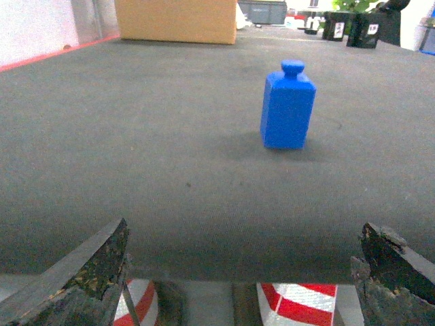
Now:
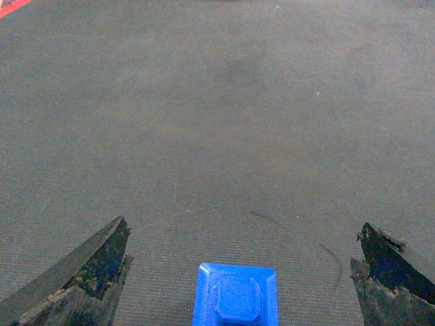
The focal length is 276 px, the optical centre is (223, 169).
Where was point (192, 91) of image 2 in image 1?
[221, 76]
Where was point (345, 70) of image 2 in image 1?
[322, 72]
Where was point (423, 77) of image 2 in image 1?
[375, 74]
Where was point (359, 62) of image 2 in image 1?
[331, 69]
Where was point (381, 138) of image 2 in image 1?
[353, 91]
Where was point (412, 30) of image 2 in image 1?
[363, 60]
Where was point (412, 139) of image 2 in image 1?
[373, 91]
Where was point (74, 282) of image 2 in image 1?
on the gripper
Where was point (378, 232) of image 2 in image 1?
on the gripper
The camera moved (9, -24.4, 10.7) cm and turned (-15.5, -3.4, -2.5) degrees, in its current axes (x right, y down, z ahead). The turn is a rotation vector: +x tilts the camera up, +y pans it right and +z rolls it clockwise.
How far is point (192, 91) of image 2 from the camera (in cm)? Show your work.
Match in image 1: (221, 76)
Lens distortion: small
Without the rotation = (221, 76) rotated by (15.5, 3.4, 2.5) degrees = (245, -18)
Shift in y = -18 - 91 = -109 px
Pixels from centre = -18 - 169 = -187 px
Depth = (focal length * move down - pixels from centre * move ahead) / shift = (276 * (-24.4) - (-187) * 10.7) / (-109) = (-6734.4 - (-2000.9)) / (-109) = -4733.5 / (-109) = 43.4 cm
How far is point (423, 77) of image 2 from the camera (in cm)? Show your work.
Match in image 1: (375, 74)
Lens distortion: small
Without the rotation = (375, 74) rotated by (15.5, 3.4, 2.5) degrees = (428, -18)
Shift in y = -18 - 77 = -95 px
Pixels from centre = -18 - 169 = -187 px
Depth = (focal length * move down - pixels from centre * move ahead) / shift = (276 * (-24.4) - (-187) * 10.7) / (-95) = (-6734.4 - (-2000.9)) / (-95) = -4733.5 / (-95) = 49.8 cm
